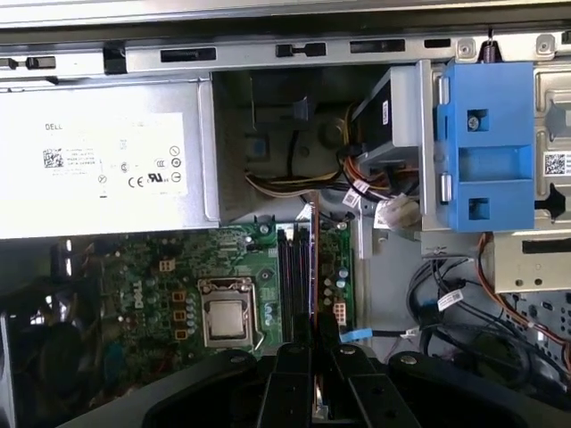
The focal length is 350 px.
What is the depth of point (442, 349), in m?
0.34
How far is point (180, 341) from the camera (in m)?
0.34
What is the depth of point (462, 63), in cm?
17.1
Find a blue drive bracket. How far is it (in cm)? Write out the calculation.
Pixel: (484, 152)
Opposite edges: (485, 63), (485, 230)
Size in the image = 230 − 63 = 167 px
True size ≈ 8.1 cm
Depth = focal length × true size ÷ size in the image = 350 × 8.1 ÷ 167 = 17.0 cm
